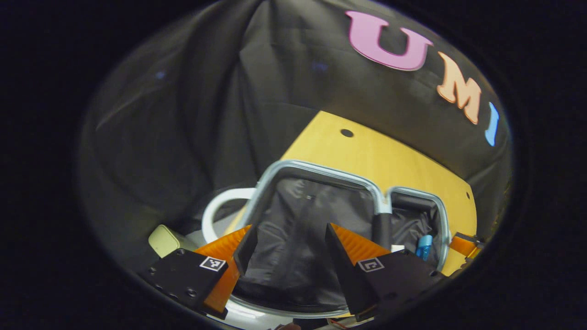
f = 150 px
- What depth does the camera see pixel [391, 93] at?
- Pixel [391, 93] sits about 39.7 centimeters away.
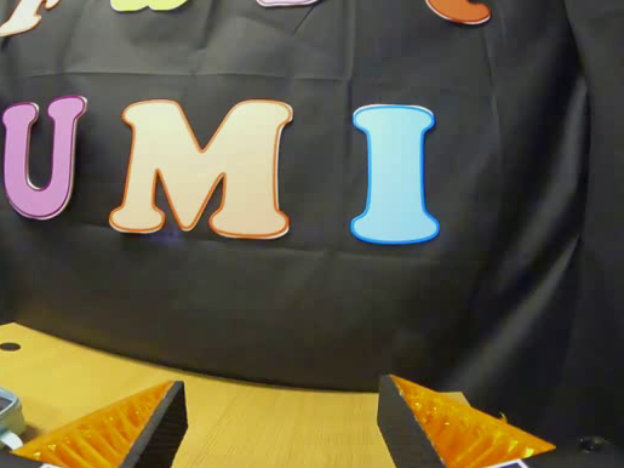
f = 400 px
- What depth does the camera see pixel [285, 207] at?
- Pixel [285, 207] sits about 76.7 centimeters away.
